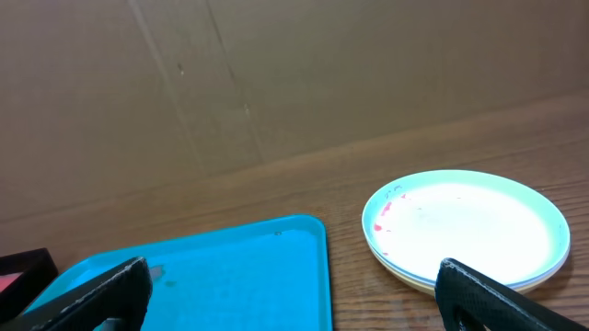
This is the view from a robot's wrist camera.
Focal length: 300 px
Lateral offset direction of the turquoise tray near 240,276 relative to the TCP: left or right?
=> Left
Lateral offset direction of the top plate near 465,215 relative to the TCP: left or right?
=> Right
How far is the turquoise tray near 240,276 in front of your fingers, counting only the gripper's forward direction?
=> 20.1 cm
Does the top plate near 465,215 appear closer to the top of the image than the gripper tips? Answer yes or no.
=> Yes
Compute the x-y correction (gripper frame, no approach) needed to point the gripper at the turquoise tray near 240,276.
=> 6.3 cm to the left, then 20.3 cm down
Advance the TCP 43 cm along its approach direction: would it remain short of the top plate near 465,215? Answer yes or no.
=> No
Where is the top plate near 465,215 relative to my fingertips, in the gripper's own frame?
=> 19.8 cm to the right, then 12.4 cm down, then 21.5 cm forward
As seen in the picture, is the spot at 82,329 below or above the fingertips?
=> Below
